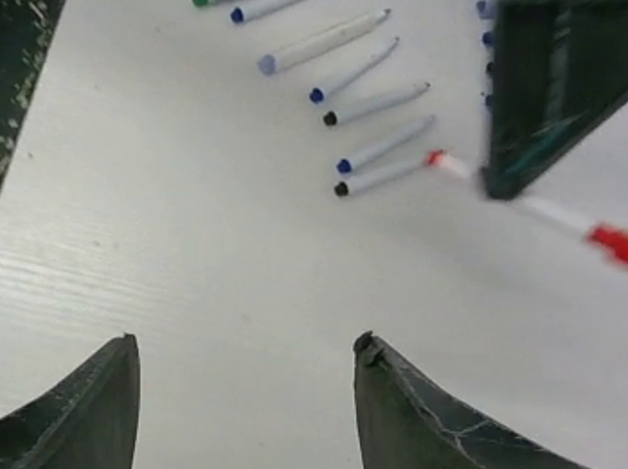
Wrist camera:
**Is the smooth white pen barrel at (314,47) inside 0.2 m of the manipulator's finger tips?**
No.

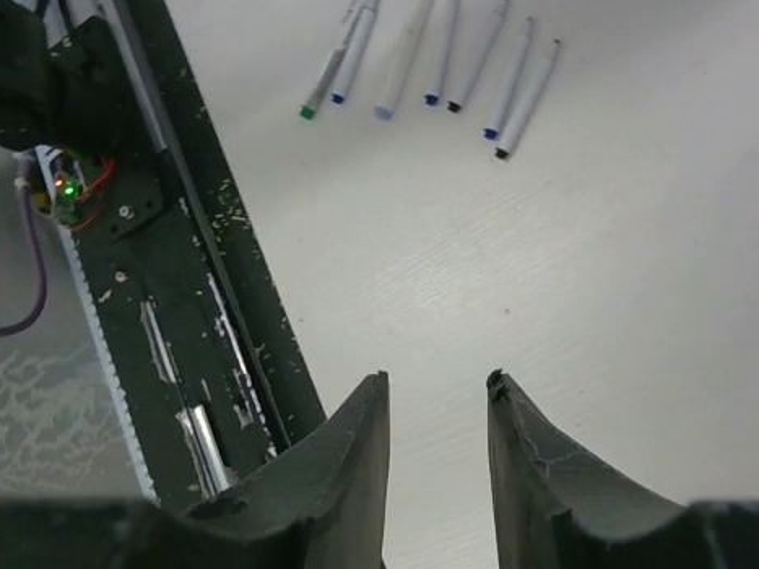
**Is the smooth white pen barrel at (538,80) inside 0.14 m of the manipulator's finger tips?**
No.

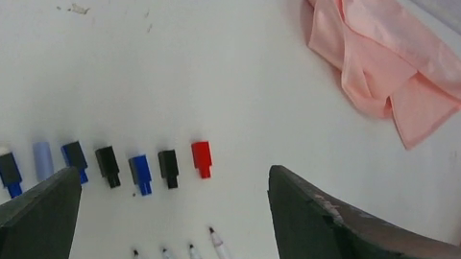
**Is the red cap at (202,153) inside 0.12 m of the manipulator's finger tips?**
No.

